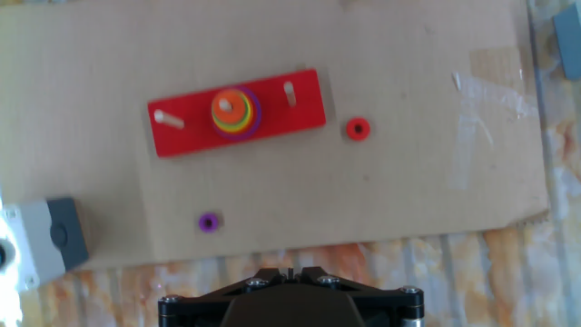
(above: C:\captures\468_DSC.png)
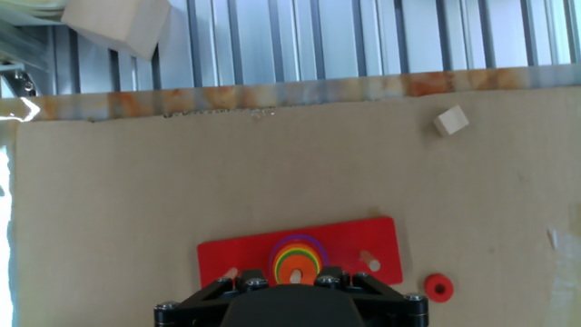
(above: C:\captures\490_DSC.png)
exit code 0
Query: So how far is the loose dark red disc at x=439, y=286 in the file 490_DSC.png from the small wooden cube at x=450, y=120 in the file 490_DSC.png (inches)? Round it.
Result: 6
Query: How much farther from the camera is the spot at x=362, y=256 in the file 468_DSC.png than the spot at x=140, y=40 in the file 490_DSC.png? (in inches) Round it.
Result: 3
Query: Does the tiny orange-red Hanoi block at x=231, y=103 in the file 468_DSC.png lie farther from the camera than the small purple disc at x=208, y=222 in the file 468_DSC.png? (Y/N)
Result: N
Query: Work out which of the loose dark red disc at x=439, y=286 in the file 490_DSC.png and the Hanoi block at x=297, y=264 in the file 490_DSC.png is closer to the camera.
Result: Hanoi block
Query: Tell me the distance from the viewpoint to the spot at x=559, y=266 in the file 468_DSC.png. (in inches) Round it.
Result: 17
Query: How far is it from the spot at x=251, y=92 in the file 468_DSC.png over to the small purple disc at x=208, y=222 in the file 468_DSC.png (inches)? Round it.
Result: 6
